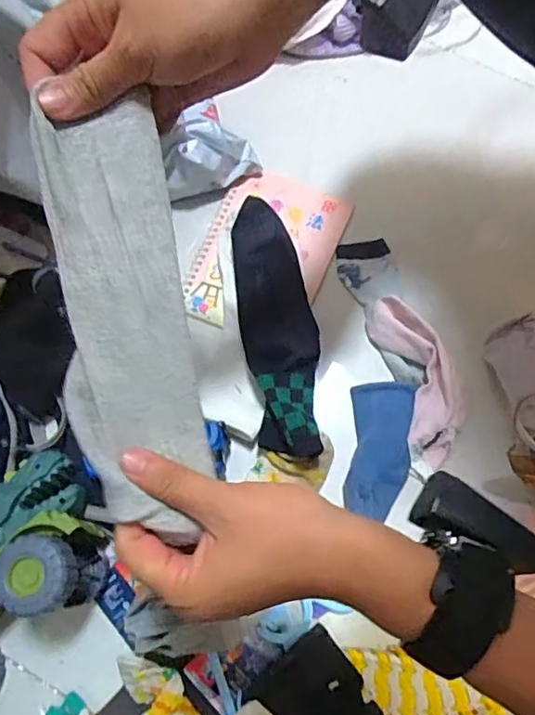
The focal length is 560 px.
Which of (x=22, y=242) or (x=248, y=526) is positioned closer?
(x=248, y=526)

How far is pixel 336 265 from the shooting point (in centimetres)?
59.9

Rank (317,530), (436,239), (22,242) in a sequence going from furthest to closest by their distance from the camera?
1. (436,239)
2. (22,242)
3. (317,530)

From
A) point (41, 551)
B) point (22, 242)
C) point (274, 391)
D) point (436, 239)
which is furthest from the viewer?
point (436, 239)

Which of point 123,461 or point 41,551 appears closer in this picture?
point 123,461

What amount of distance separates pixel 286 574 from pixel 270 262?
0.356 meters

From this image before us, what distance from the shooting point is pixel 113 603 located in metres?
0.489

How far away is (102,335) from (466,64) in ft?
2.027

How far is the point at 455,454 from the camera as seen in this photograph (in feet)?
1.722

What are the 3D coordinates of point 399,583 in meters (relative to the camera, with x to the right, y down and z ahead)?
(0.061, 0.105, 0.247)

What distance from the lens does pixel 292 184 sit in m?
0.637

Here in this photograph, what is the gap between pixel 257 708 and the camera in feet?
1.463

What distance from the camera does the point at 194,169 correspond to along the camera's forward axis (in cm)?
58.8

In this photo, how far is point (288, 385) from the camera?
1.730ft

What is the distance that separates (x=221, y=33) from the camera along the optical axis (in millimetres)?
288

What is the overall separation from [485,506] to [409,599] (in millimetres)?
84

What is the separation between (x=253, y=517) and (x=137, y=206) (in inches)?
6.74

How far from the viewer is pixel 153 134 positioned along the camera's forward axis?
1.018 ft

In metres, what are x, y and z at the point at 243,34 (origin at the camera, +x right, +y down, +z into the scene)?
(-0.012, -0.157, 0.293)

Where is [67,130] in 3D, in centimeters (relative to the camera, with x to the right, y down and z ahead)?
(-10.6, -11.8, 30.9)

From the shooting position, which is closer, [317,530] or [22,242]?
[317,530]

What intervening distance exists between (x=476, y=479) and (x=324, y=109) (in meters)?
0.477

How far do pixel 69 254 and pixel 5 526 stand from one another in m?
0.265
